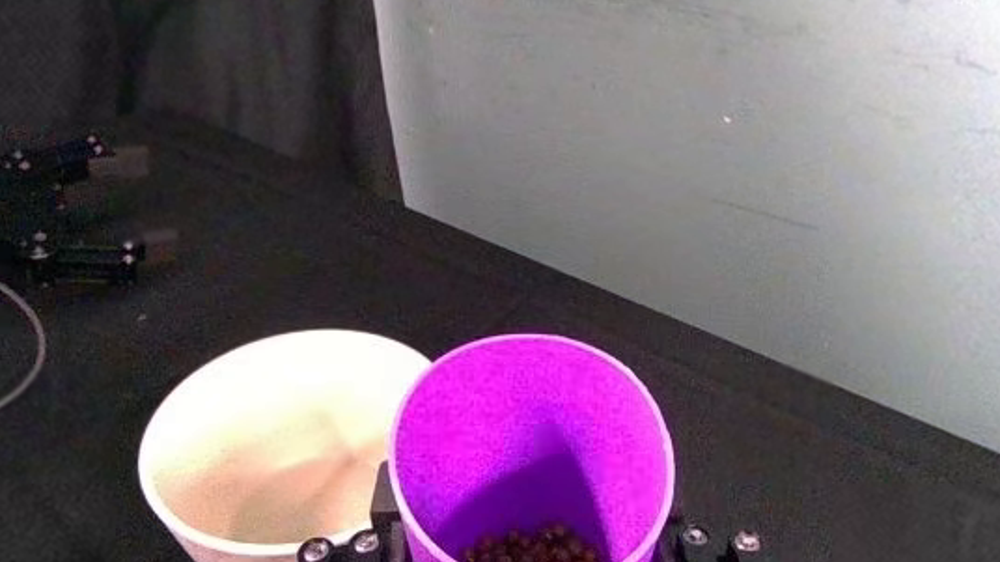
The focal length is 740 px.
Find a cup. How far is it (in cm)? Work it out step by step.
Location: (263, 449)
Edge pixels: (190, 554), (372, 336)
Apparent span = sqrt((372 - 190)^2 + (554 - 336)^2) = 284 px
Physical span ≈ 12.9 cm
Depth = focal length * physical span / apparent span = 740 * 12.9 / 284 = 33.6 cm
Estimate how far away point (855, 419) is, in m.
0.417
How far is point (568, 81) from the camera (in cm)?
84.7
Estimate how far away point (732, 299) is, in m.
0.812
